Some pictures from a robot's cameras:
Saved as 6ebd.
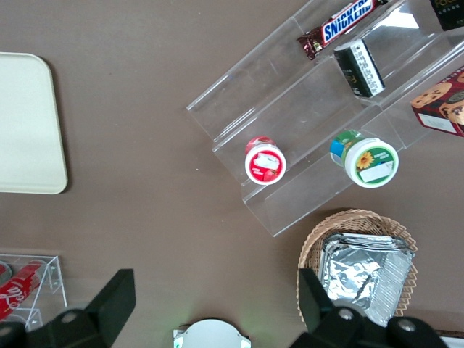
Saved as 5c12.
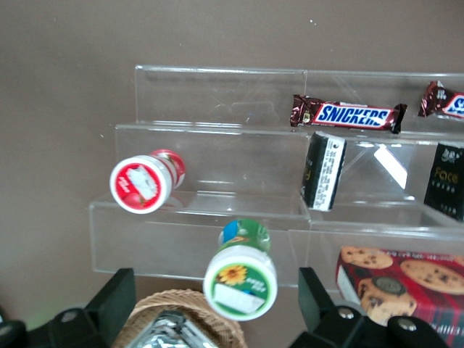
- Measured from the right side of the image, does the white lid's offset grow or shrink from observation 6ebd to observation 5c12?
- grow
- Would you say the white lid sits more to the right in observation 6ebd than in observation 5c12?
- yes
